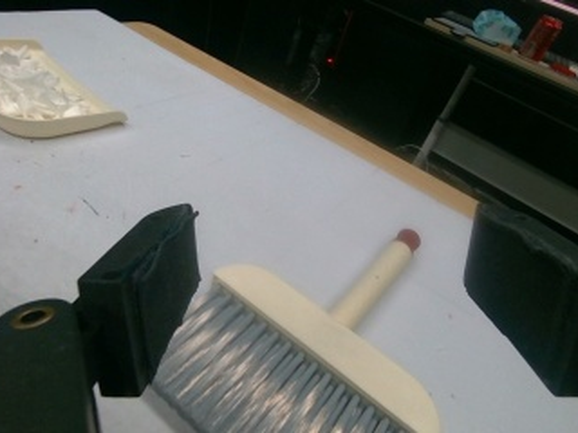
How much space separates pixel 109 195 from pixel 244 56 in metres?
1.363

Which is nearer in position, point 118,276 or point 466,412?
point 118,276

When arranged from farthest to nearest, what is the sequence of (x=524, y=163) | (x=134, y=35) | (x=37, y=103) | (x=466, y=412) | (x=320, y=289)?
(x=524, y=163) → (x=134, y=35) → (x=37, y=103) → (x=320, y=289) → (x=466, y=412)

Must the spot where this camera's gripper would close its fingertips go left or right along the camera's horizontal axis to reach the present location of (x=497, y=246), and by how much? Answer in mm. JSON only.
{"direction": "right", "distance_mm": 34}

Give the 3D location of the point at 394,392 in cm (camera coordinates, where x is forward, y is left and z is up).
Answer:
(21.9, -6.0, -9.9)

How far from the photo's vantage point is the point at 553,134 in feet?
4.642

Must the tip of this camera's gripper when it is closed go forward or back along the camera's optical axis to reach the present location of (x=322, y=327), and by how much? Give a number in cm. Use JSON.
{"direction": "forward", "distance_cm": 12.7}

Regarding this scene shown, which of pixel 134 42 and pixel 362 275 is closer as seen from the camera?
pixel 362 275

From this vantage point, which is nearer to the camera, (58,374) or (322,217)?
(58,374)

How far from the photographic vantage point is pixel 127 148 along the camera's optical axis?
1.204 ft

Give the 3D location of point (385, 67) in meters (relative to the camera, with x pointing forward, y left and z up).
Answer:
(1.792, -0.446, 0.687)

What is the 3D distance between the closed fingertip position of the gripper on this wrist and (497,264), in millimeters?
43

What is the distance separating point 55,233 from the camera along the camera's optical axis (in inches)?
10.64

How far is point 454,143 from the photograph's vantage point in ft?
5.333

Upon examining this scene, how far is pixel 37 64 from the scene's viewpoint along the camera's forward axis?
426 millimetres

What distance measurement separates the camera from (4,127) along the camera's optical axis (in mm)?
332

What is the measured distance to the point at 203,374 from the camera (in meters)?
0.209

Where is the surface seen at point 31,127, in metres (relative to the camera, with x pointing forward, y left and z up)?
(0.333, 0.215, 0.075)

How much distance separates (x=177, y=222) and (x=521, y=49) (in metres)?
1.312

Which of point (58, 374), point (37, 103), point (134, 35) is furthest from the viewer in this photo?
point (134, 35)

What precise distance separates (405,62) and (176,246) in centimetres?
183.6

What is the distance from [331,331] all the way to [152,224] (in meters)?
0.176

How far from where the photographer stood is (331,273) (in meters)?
0.313

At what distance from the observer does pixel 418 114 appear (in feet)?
5.630

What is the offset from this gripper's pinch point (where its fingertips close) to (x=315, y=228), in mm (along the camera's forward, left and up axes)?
(240, -11, -4)

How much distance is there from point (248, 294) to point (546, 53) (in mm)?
1432

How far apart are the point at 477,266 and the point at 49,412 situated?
0.088 meters
